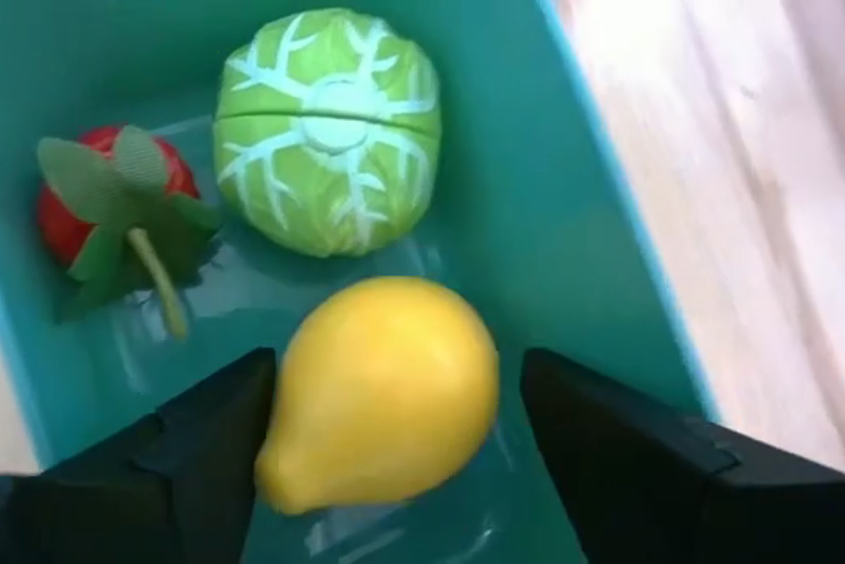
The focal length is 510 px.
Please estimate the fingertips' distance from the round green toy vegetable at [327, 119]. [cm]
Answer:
5.5cm.
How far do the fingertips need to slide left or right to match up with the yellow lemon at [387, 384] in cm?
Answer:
0.5cm to the left.
